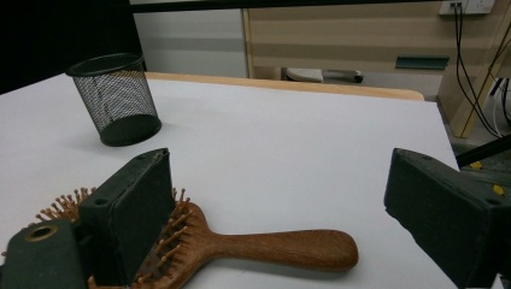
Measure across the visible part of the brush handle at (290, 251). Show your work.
Physical size ≈ 9.9 cm
Edges: (215, 251), (357, 251)
Size in pixels = 357 − 215 = 142 px
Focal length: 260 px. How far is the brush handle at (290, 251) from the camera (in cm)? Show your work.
Distance from the camera = focal length × physical size / size in pixels = 260 × 9.9 / 142 = 18.1 cm
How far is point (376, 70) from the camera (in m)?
1.352
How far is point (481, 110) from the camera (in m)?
1.249
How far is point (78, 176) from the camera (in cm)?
29.6
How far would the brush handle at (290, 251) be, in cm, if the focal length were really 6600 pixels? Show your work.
Distance from the camera = focal length × physical size / size in pixels = 6600 × 9.9 / 142 = 460.1 cm
